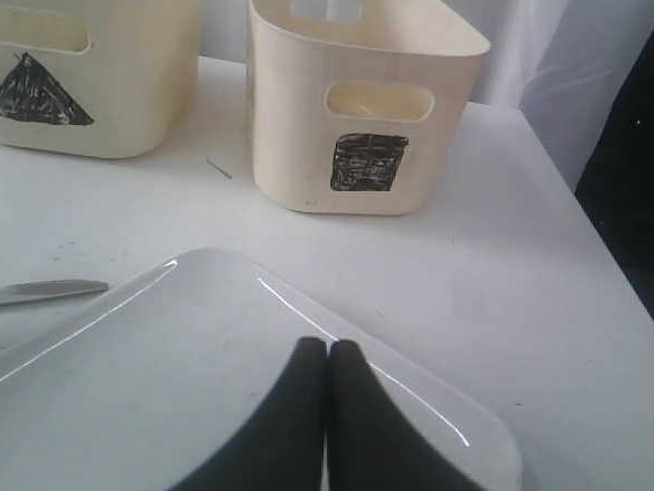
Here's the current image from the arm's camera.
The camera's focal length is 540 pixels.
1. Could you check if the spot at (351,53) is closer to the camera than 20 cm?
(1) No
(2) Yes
(1) No
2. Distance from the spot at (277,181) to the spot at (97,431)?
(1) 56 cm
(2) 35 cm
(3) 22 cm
(3) 22 cm
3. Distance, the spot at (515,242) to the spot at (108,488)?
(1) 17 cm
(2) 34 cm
(2) 34 cm
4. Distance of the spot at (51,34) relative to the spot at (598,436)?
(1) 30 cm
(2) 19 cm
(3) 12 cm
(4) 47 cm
(4) 47 cm
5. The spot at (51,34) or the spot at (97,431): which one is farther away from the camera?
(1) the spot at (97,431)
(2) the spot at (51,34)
(2) the spot at (51,34)
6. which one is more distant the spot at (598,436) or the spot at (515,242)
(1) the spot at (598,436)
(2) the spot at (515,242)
(2) the spot at (515,242)
